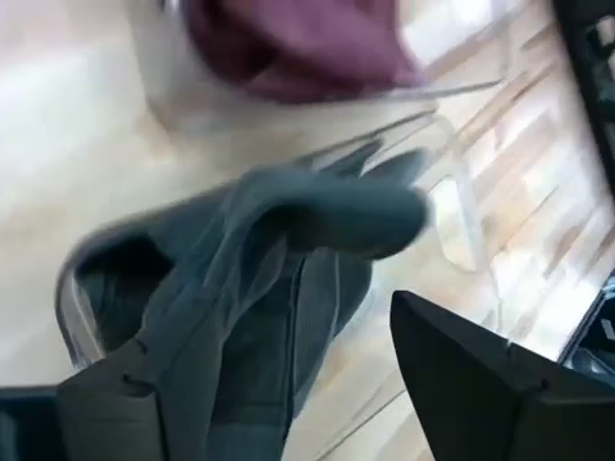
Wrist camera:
nearest to cam (pixel (144, 77)|pixel (290, 150)): pixel (144, 77)
pixel (550, 233)/pixel (32, 170) farther from lens: pixel (550, 233)
pixel (546, 32) depth (from camera): 0.585 metres
